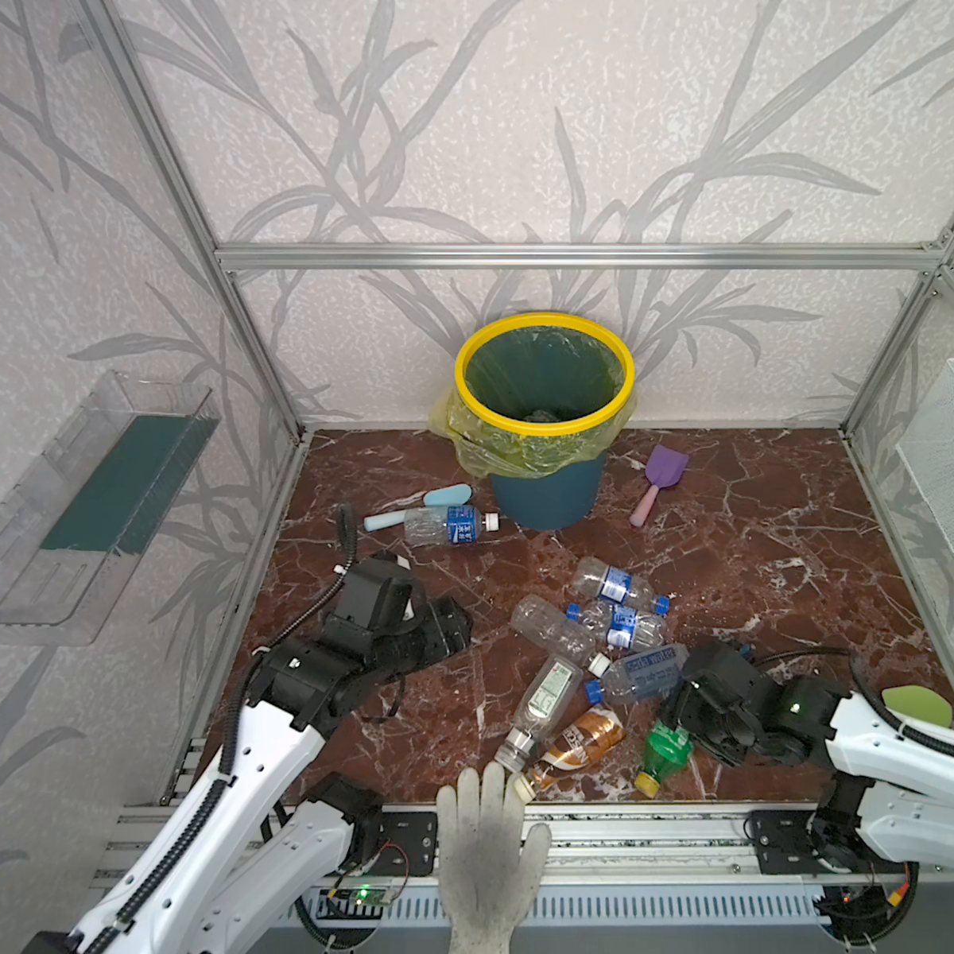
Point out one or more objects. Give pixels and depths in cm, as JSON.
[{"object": "clear plastic shelf tray", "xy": [48, 566], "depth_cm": 64.4}, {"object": "brown tea bottle", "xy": [595, 733], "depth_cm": 79.0}, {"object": "white knit glove", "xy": [487, 860], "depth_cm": 73.6}, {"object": "purple toy shovel", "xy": [665, 467], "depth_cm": 116.6}, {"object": "aluminium base rail", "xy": [591, 840], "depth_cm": 76.5}, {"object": "aluminium frame crossbar", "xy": [228, 256], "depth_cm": 96.1}]
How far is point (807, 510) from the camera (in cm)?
110.7
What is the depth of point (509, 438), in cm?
85.0
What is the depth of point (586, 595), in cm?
98.2
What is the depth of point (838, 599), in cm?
98.6
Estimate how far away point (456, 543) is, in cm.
103.8
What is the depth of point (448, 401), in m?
0.912
